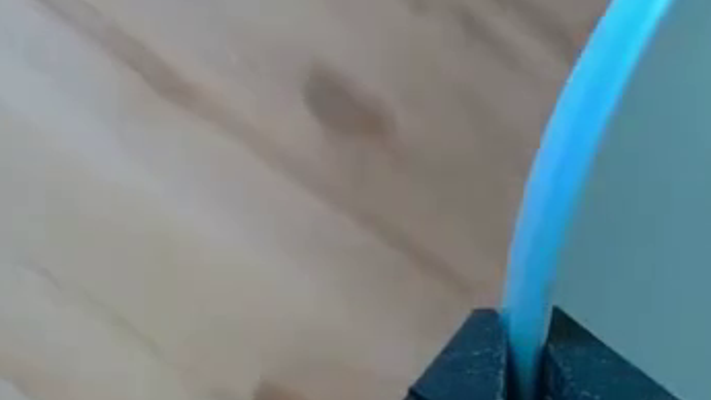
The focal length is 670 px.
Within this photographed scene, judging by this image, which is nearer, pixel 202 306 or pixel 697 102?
pixel 697 102

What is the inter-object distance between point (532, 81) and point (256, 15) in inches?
4.11

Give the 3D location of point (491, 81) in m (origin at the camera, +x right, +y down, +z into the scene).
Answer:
(0.052, -0.044, 0.247)

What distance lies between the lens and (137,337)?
0.860 feet

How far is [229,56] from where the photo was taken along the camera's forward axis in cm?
25.5

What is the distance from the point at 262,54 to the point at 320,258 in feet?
0.26

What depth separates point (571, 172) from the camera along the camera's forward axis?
0.290 feet

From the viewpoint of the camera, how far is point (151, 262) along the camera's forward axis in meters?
0.26

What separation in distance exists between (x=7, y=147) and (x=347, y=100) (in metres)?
0.12

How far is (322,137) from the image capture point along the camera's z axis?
9.97 inches

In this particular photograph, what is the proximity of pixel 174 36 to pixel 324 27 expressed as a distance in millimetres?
54

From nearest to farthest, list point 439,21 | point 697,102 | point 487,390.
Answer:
point 487,390, point 697,102, point 439,21

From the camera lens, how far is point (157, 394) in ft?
0.86

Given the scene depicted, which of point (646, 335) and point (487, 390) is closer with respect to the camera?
point (487, 390)

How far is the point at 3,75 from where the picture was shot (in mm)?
261

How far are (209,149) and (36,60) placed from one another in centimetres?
6.9

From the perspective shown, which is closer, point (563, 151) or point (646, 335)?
point (563, 151)

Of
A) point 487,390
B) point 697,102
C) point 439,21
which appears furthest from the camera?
point 439,21

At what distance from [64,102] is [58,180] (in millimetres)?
29

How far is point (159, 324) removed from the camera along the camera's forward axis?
26.1cm

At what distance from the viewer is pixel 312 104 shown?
0.25 meters

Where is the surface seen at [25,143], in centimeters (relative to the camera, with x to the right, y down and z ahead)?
(-11.8, -2.0, 26.2)

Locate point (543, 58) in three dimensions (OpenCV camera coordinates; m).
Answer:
(0.071, -0.053, 0.245)
